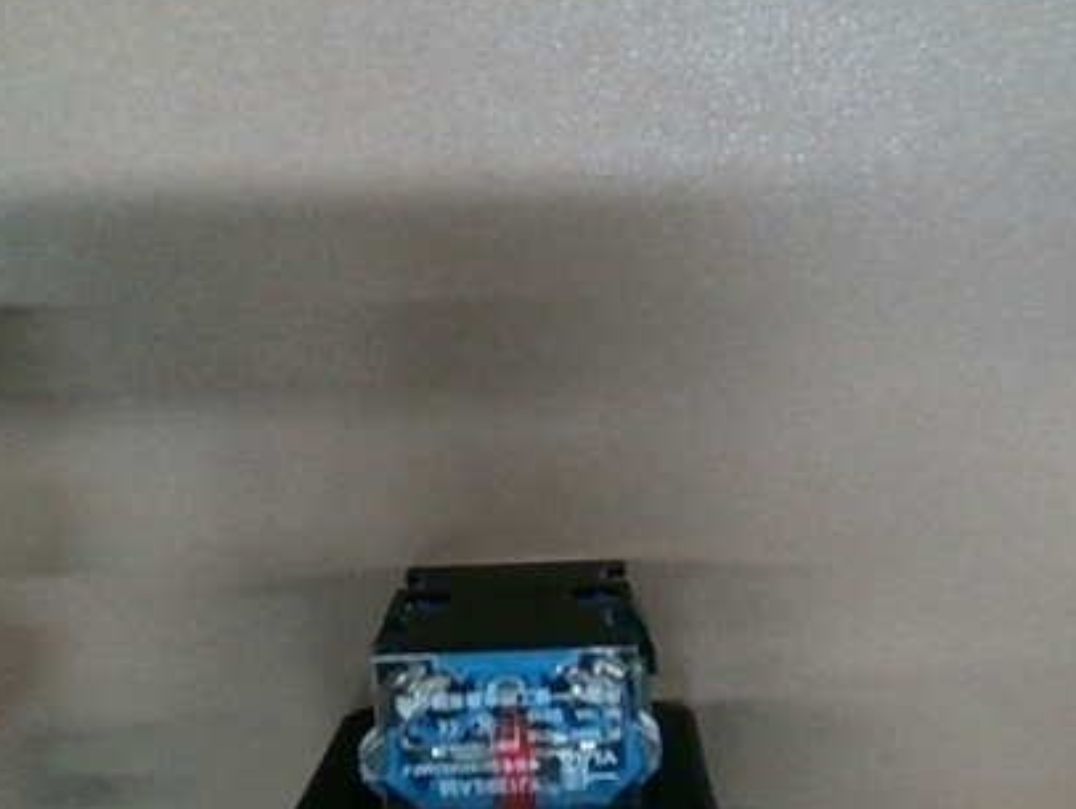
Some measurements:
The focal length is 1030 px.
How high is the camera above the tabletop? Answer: 144 millimetres
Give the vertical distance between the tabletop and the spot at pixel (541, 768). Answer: 29 millimetres
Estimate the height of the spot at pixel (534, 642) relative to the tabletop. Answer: 25 millimetres
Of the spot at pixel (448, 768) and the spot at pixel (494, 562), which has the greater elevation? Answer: The spot at pixel (448, 768)
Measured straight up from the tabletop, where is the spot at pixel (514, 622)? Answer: 20 millimetres
